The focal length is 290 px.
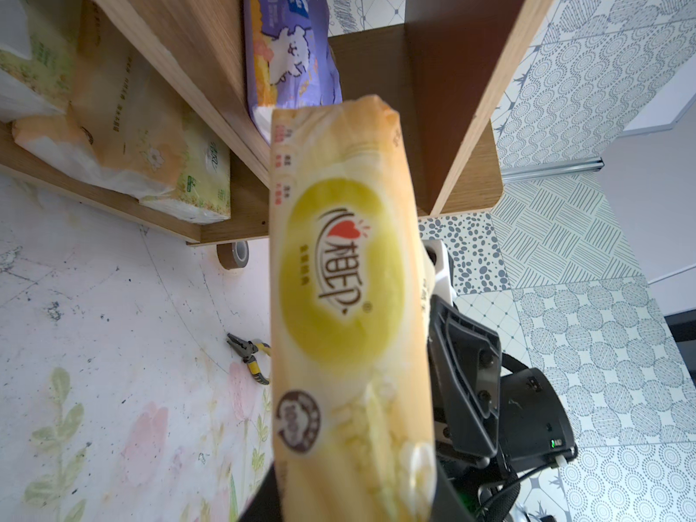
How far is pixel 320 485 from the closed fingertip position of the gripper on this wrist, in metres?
0.05

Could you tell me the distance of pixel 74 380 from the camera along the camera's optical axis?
23.9cm

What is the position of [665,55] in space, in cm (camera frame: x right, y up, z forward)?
(65.8, 39.8, 58.3)

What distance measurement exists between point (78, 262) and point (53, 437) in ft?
0.41

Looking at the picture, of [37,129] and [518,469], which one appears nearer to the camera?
[37,129]

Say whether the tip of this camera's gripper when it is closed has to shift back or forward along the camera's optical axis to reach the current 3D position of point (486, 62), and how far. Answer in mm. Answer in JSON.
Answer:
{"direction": "forward", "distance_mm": 51}

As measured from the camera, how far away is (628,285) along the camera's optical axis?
75.3 cm

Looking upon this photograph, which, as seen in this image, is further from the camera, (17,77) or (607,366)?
(607,366)

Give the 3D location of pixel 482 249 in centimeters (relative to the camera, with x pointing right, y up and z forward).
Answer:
(39.6, 3.4, 85.4)

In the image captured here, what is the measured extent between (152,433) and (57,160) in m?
0.25

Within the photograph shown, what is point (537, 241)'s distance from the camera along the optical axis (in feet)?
2.74

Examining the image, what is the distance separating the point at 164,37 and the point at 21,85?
0.11m

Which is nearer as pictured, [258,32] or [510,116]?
[258,32]

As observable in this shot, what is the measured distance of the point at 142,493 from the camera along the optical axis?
11.47 inches

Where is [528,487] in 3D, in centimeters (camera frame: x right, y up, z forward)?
(40.7, -47.6, 66.0)

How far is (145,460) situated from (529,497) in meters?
0.77

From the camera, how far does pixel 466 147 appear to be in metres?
0.20

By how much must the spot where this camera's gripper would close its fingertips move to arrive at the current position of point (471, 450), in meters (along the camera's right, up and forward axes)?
(0.061, -0.042, 0.054)

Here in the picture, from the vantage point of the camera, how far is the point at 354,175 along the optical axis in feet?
0.21

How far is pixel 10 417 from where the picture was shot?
0.652ft

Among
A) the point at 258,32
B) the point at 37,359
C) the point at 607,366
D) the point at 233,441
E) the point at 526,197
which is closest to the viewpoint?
the point at 258,32

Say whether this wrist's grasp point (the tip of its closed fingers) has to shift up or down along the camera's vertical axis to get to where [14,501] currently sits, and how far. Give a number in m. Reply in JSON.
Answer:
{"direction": "down", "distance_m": 0.098}

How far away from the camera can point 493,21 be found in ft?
0.44

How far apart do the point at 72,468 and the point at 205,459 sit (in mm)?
182

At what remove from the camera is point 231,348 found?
0.47m

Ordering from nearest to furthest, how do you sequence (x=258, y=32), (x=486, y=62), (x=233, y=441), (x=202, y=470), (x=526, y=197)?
(x=486, y=62)
(x=258, y=32)
(x=202, y=470)
(x=233, y=441)
(x=526, y=197)

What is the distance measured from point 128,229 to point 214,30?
0.738 feet
